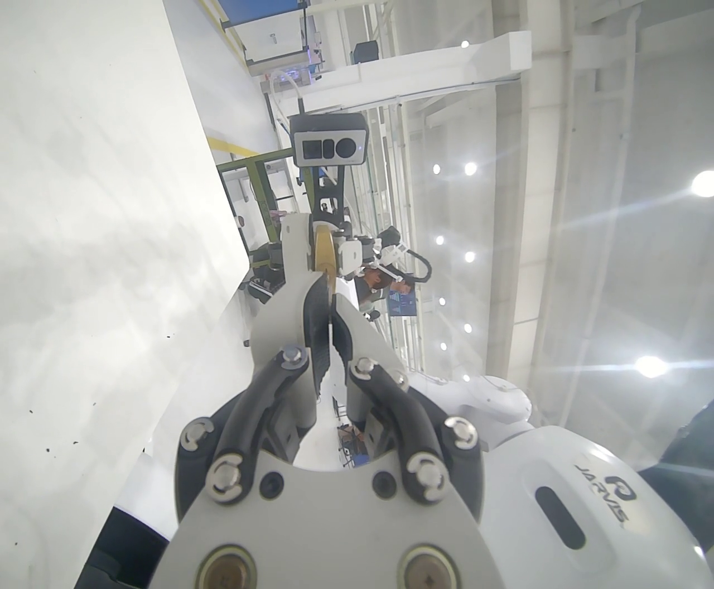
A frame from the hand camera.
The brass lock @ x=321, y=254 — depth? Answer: Approximately 15 centimetres
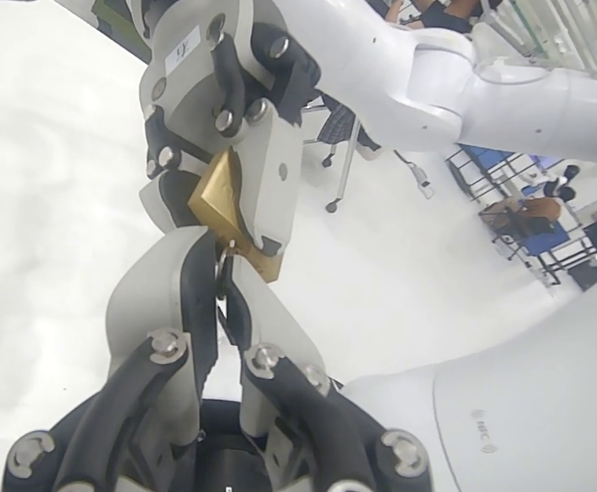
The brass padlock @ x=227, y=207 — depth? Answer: Approximately 13 centimetres
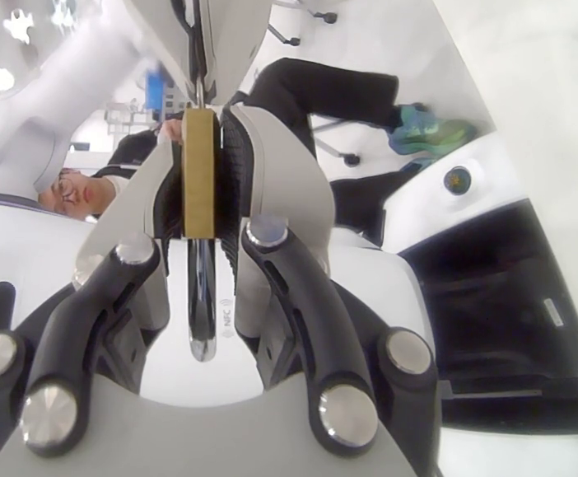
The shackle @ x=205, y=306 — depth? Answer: Approximately 11 centimetres
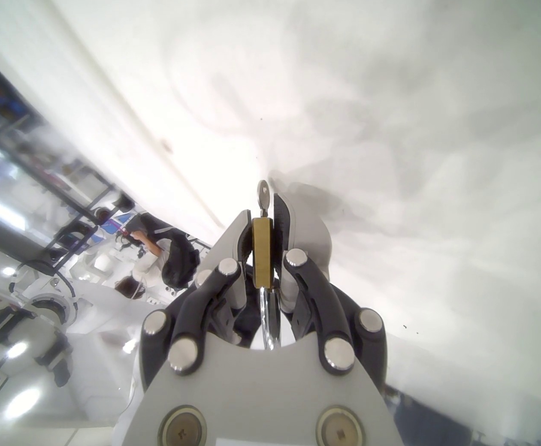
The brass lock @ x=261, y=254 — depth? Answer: Approximately 10 centimetres
